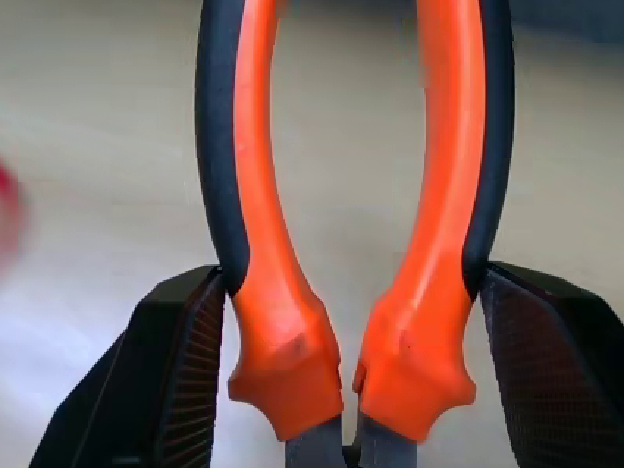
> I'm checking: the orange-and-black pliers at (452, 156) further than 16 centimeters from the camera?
Nope
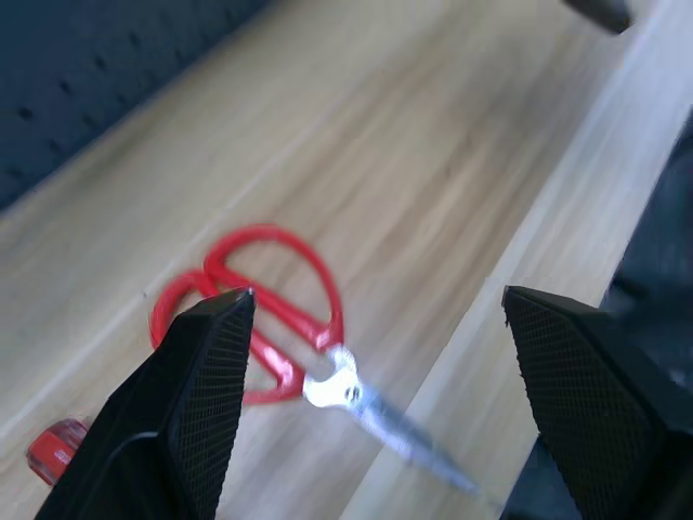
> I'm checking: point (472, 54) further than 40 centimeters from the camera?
Nope
